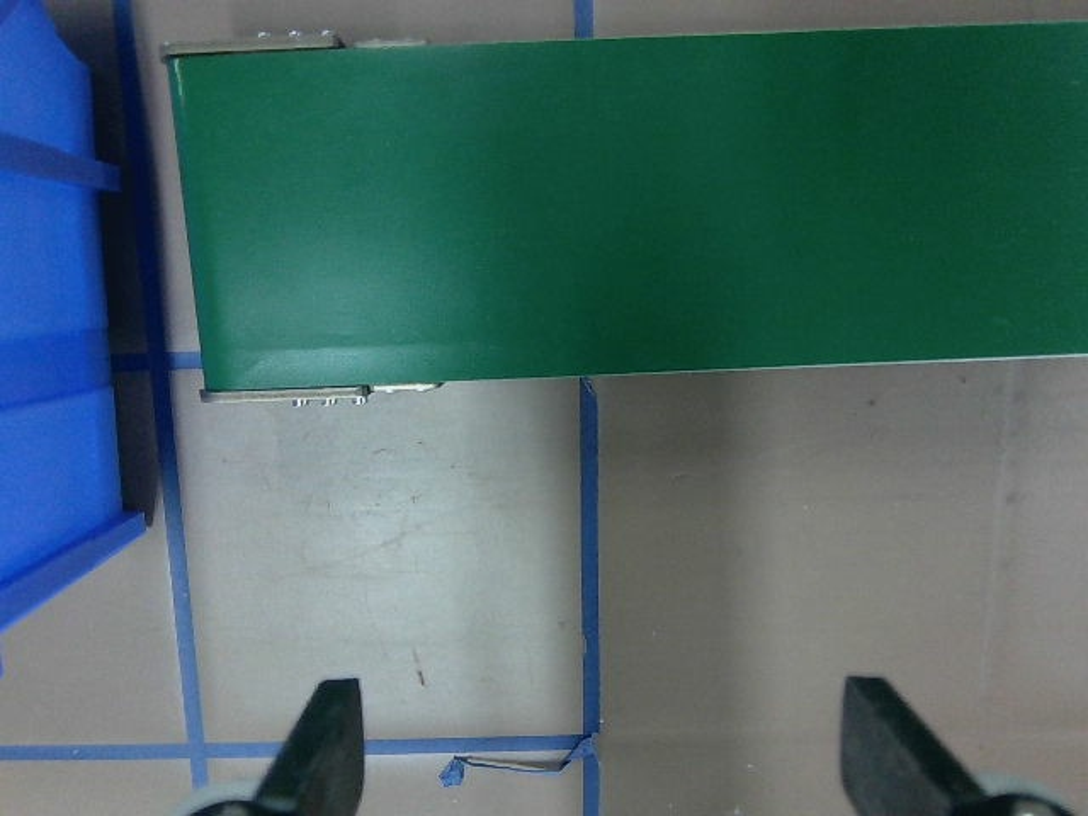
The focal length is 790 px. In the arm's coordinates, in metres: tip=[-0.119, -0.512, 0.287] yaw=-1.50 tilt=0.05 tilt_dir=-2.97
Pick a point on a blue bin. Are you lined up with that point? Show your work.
Blue bin: at (62, 519)
Where the gripper would land: (568, 432)
Error right in the image ≈ -0.249 m
Error up in the image ≈ -0.027 m
Image right, in the arm's axes = (cos(yaw), sin(yaw)) = (cos(-1.50), sin(-1.50)) = (0.071, -0.997)
Image up, in the arm's axes = (-sin(yaw), cos(yaw)) = (0.997, 0.071)
Move = error right * image right + error up * image up = -0.249 * (0.071, -0.997) + (-0.027) * (0.997, 0.071) = (-0.045, 0.246) m
Goal = tip + move = (-0.119, -0.512) + (-0.045, 0.246) = (-0.164, -0.266) m
Distance to move = sqrt((-0.045)^2 + 0.246^2) = 0.250 m
Lined up (within 0.02 m)? 0.250 >= 0.02, so no
